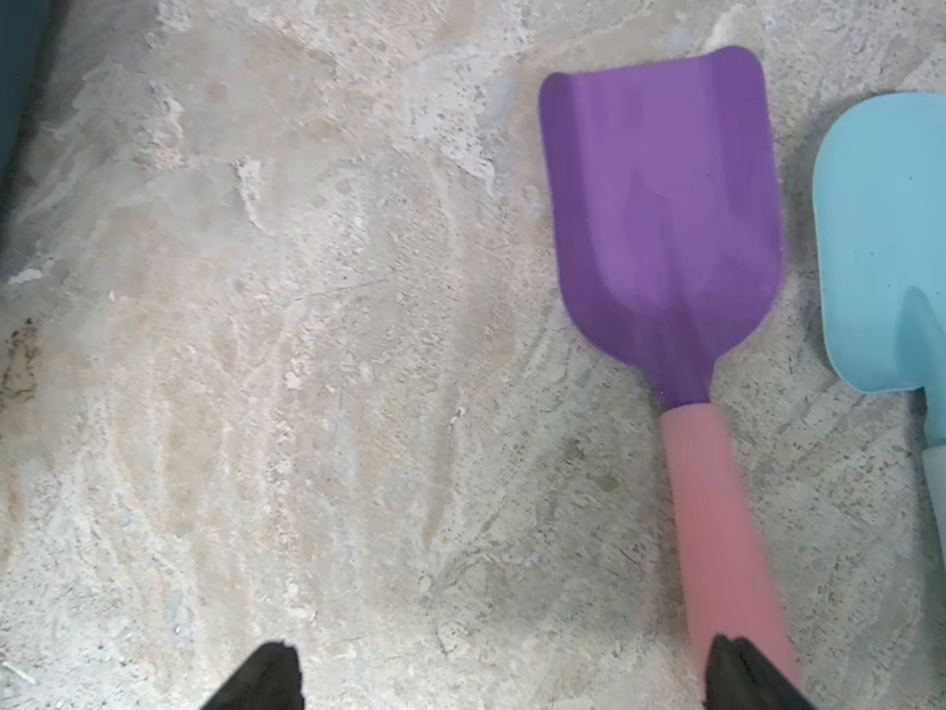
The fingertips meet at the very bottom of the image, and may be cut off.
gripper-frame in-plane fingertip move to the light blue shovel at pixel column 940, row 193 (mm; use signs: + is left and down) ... [-138, -46]
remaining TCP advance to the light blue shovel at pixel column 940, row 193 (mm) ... 118
